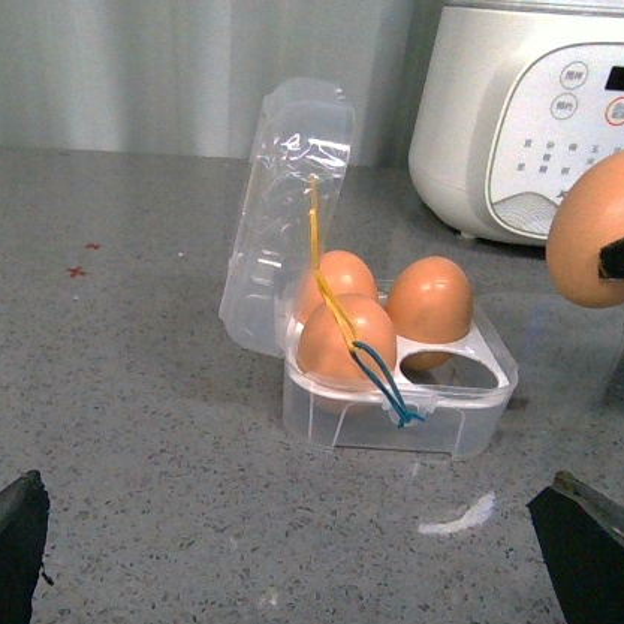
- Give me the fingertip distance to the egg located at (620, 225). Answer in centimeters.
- The gap is 19.2 centimeters.
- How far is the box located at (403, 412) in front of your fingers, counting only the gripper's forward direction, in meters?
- I'd say 0.120 meters.
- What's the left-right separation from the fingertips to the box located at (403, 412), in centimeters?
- Roughly 5.7 centimeters right.
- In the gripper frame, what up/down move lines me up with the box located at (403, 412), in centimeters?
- Shift 6.5 centimeters down.
